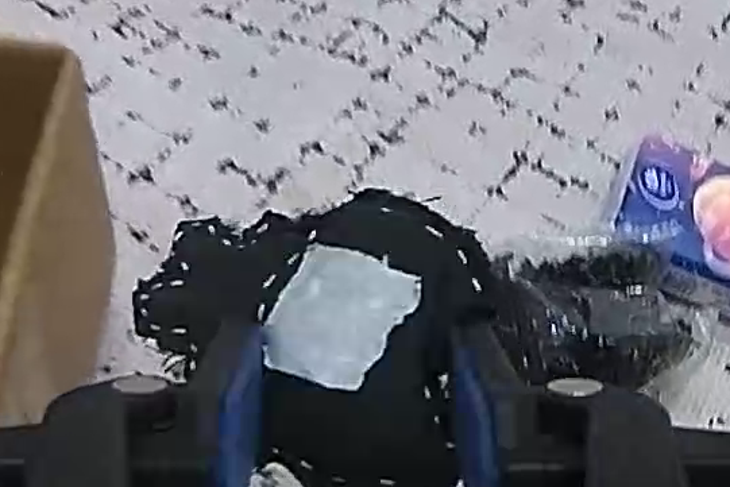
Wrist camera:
Which half of the photo could you skip when looking for the blue tissue pack seen at x=722, y=238, right or left?
[1] right
[2] left
=> [2]
Looking from the camera, should the label 'the pale label seen at x=351, y=339 is on the right of the blue tissue pack seen at x=722, y=238' be rejected?
[1] no
[2] yes
=> [2]
When rendering a z-buffer whose values increase with distance from the camera, which has the larger value, the blue tissue pack seen at x=722, y=238 or the pale label seen at x=351, y=339?
[1] the blue tissue pack
[2] the pale label
=> [1]
If the blue tissue pack seen at x=722, y=238 and the pale label seen at x=351, y=339 were slid sideways until both sat on one line of sight from the camera, which would be hidden behind the other, the blue tissue pack seen at x=722, y=238 or the pale label seen at x=351, y=339?
[1] the blue tissue pack
[2] the pale label
=> [1]
